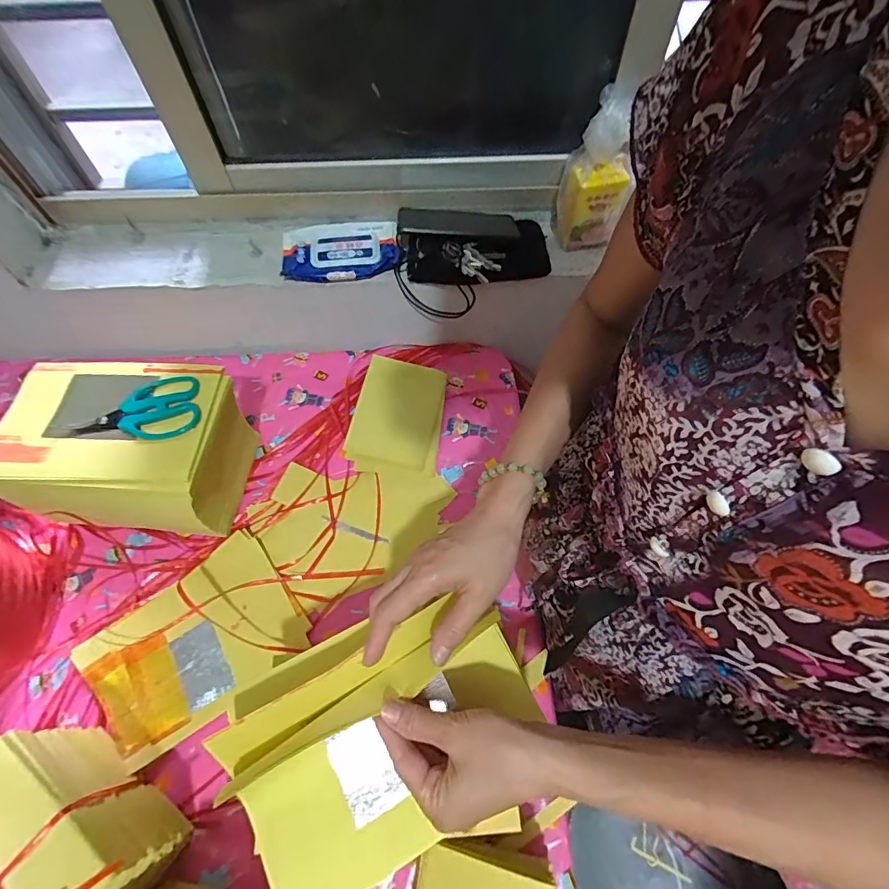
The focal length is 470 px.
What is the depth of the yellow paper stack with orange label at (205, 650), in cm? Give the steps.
Edges: (104, 717), (283, 586)
Actual span ≈ 26.8 cm
Span in pixels = √((283 - 104)² + (717 - 586)²) = 222 px
Depth = focal length · actual span / span in pixels = 470 · 26.8 / 222 = 56.7 cm
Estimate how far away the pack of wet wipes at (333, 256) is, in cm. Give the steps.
Edges: (282, 257), (400, 248)
Actual span ≈ 17.4 cm
Span in pixels = √((400 - 282)² + (257 - 248)²) = 118 px
Depth = focal length · actual span / span in pixels = 470 · 17.4 / 118 = 69.3 cm
